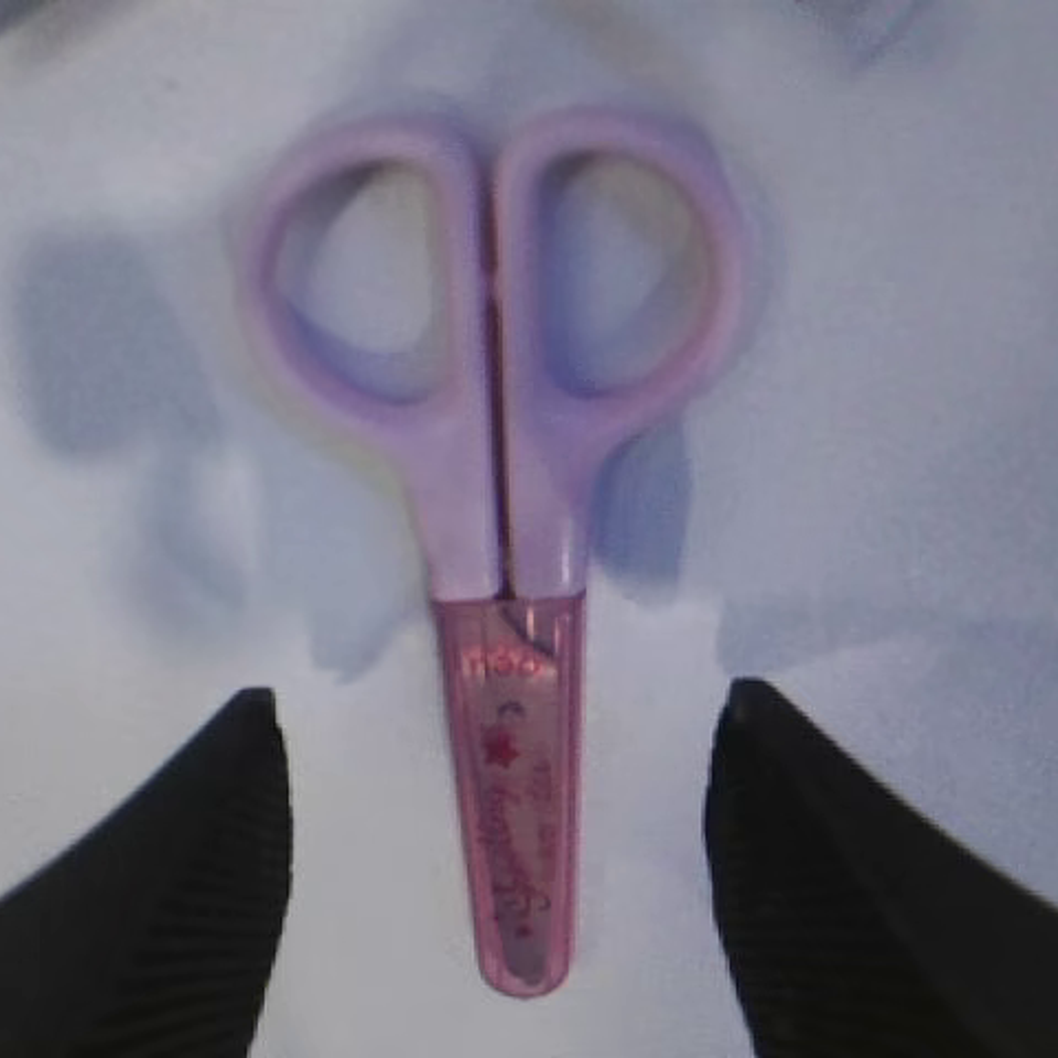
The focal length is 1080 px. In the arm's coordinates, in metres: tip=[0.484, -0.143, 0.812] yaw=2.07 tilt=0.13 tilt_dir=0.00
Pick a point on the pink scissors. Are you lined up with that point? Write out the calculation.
Pink scissors: at (501, 450)
Going straight down, the gripper lands at: (497, 644)
Gap right in the image: about 0.000 m
Gap up in the image: about 0.023 m
Image right, in the arm's axes = (cos(yaw), sin(yaw)) = (cos(2.07), sin(2.07)) = (-0.479, 0.878)
Image up, in the arm's axes = (-sin(yaw), cos(yaw)) = (-0.878, -0.479)
Move = gap right * image right + gap up * image up = 0.000 * (-0.479, 0.878) + 0.023 * (-0.878, -0.479) = (-0.020, -0.011) m
Goal = tip + move = (0.484, -0.143) + (-0.020, -0.011) = (0.464, -0.154) m
Length of the move = sqrt((-0.020)^2 + (-0.011)^2) = 0.023 m
Lined up (within 0.02 m)? 0.023 >= 0.02, so no
